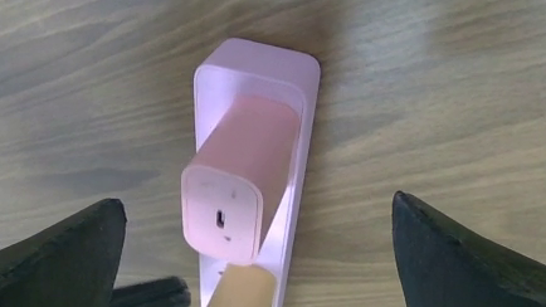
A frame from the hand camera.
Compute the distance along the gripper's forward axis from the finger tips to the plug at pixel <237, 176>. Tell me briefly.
Something like 0.7 cm.
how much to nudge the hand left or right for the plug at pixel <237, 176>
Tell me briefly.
Probably 0.6 cm to the left.
